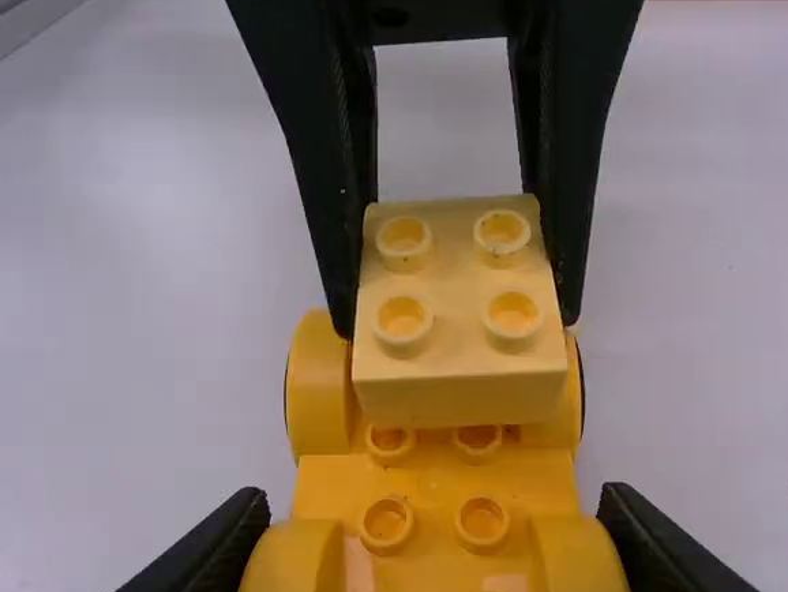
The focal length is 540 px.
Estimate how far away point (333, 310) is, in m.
0.09
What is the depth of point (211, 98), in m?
0.24
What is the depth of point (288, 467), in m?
0.12
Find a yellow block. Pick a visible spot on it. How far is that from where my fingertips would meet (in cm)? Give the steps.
Where the fingertips would meet: pixel (441, 517), depth ≈ 9.5 cm
Yellow block: pixel (458, 329), depth ≈ 8.1 cm
Forward = object depth − fingertip depth = 8.1 − 9.5 = -1.4 cm
Right of the fingertips ≈ 0.2 cm
Down from the fingertips ≈ -3.4 cm
Total distance = √(forward² + right² + down²) = √((-1.4)² + 0.2² + (-3.4)²) = 3.7 cm
